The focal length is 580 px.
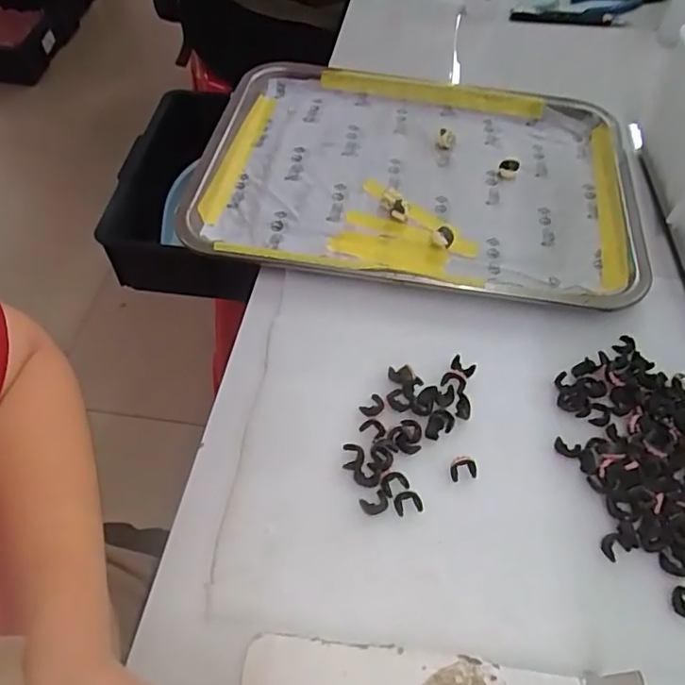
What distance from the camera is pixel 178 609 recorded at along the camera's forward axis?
29.7cm

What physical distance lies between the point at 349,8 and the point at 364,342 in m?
0.501

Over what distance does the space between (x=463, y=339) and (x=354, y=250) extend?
0.117m

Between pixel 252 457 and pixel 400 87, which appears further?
pixel 400 87

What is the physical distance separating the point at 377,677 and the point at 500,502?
0.375 ft

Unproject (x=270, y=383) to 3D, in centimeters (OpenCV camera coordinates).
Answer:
(-4.7, 2.7, 37.5)

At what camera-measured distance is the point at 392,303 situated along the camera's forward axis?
402 millimetres

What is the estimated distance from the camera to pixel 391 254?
1.464ft

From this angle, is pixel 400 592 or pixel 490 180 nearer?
pixel 400 592

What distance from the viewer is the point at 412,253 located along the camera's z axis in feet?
1.470

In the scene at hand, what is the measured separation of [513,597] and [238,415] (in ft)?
0.616

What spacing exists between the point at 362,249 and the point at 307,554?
23.2 centimetres

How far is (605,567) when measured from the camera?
315 mm

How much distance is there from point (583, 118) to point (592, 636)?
44.9 centimetres

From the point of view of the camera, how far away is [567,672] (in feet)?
0.937

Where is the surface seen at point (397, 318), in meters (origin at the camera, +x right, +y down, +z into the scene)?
(0.038, -0.016, 0.396)

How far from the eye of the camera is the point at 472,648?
0.957 ft

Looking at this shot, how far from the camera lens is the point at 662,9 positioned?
678mm

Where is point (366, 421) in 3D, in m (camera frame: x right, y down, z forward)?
(0.015, 0.048, 0.355)

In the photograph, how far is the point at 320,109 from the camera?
550 millimetres

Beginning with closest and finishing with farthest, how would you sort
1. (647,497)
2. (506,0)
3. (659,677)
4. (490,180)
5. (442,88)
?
1. (659,677)
2. (647,497)
3. (490,180)
4. (442,88)
5. (506,0)

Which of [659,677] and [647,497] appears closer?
[659,677]

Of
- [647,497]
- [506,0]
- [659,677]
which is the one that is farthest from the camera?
[506,0]
